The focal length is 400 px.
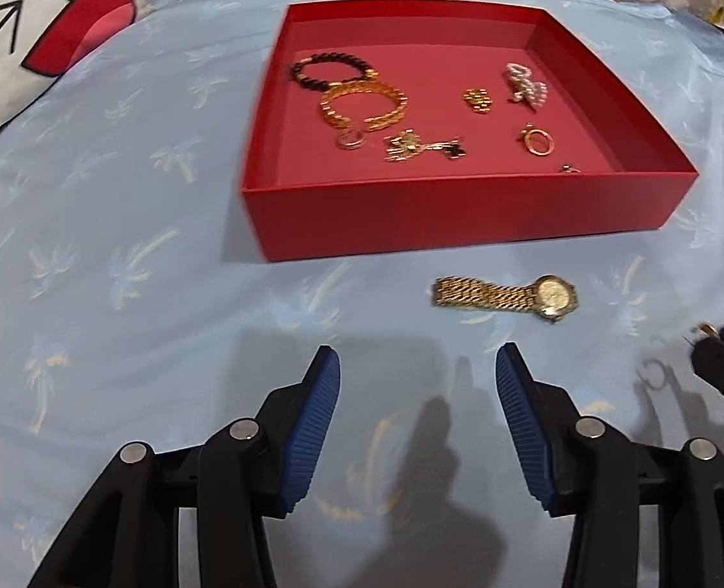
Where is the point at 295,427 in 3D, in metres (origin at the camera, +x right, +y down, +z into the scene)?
(-0.016, 0.030, 0.086)

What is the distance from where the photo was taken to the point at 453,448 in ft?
0.480

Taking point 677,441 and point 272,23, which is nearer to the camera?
point 677,441

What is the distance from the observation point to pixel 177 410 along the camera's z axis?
156 millimetres

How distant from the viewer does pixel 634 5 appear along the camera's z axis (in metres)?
0.367

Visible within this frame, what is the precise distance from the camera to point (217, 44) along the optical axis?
12.83 inches

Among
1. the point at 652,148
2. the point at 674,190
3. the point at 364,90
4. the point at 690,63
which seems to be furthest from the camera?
the point at 690,63

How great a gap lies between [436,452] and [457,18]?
34.4 cm

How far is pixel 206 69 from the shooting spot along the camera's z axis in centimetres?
30.4

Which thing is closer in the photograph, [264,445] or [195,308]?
[264,445]

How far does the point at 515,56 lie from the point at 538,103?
9.4 centimetres

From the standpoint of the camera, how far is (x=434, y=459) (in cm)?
14.4

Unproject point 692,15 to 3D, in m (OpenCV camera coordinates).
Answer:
(0.493, -0.416, 0.326)

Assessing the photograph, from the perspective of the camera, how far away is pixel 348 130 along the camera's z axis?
24.1 centimetres

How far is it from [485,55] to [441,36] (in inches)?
1.77

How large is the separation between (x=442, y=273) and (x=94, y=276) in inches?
7.63

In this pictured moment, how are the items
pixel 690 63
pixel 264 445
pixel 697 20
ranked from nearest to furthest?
pixel 264 445 → pixel 690 63 → pixel 697 20

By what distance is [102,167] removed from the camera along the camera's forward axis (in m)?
0.240

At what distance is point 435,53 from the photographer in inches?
11.77

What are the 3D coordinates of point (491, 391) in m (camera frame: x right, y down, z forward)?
(0.053, 0.042, 0.157)

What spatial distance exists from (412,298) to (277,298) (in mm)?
63

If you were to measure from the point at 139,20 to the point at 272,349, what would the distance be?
509 mm
